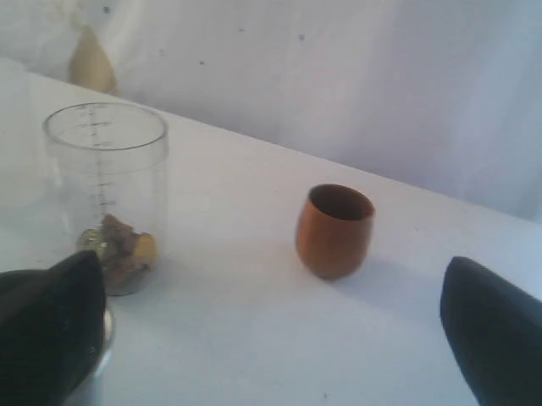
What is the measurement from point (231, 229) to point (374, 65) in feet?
1.046

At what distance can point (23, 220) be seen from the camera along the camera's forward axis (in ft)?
1.451

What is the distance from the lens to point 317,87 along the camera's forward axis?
2.116ft

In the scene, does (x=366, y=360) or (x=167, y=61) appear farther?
(x=167, y=61)

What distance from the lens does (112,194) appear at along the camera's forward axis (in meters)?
0.310

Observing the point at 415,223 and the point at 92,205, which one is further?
the point at 415,223

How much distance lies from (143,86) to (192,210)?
0.347 m

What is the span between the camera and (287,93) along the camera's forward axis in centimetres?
66.5

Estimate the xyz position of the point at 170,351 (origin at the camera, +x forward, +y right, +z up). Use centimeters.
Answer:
(33.4, -7.9, -13.3)

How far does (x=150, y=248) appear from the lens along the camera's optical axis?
0.366 metres

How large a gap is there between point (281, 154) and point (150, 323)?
389mm

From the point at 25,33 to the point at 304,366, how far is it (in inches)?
31.18

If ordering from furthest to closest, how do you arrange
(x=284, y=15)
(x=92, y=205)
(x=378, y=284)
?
(x=284, y=15) → (x=378, y=284) → (x=92, y=205)

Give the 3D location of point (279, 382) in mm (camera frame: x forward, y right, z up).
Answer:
(325, 8, -153)

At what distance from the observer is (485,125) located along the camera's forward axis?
59.2 centimetres

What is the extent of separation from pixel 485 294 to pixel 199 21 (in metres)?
0.660

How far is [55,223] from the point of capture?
445 mm

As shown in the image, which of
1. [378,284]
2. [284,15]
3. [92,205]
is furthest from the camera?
[284,15]

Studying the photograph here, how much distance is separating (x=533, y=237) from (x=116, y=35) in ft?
2.379

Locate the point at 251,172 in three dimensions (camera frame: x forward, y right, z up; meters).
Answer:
(0.614, -0.028, 0.017)

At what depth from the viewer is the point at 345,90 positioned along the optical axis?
2.077ft

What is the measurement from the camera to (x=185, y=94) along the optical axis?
2.395 feet
